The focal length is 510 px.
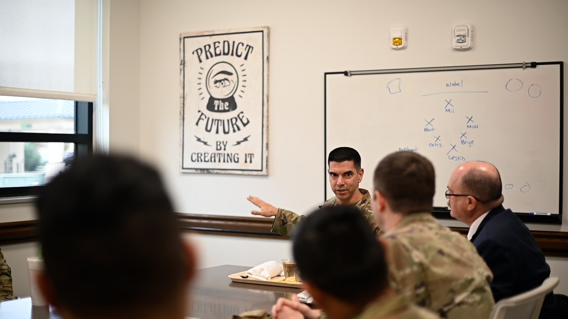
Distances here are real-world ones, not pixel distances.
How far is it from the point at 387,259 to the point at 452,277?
0.76 ft

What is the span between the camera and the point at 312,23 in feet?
13.1

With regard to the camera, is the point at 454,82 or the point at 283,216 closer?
the point at 283,216

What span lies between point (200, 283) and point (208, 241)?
1845 millimetres

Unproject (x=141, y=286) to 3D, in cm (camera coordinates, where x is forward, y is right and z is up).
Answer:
(52, -15, -13)

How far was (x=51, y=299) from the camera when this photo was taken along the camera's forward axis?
0.53m

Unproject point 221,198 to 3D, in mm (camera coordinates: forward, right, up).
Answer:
(4281, -527, -334)

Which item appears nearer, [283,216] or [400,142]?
[283,216]

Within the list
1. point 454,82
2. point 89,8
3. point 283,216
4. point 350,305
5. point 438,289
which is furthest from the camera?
point 89,8

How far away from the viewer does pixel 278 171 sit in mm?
4090

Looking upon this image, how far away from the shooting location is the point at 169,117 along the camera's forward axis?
14.7ft

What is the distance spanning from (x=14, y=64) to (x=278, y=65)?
1.97 m

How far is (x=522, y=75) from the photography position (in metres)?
3.40

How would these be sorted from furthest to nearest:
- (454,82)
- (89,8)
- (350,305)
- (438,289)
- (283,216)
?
(89,8) > (454,82) > (283,216) > (438,289) > (350,305)

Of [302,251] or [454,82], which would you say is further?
[454,82]

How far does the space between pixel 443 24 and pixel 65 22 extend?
9.55 feet

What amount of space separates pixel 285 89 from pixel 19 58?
200cm

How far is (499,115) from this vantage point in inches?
136

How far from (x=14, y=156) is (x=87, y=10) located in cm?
132

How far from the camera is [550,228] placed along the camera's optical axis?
337 cm

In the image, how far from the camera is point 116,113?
14.2ft

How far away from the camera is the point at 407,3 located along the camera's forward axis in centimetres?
370

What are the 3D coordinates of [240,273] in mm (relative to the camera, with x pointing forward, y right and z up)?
(2607, -225, -588)
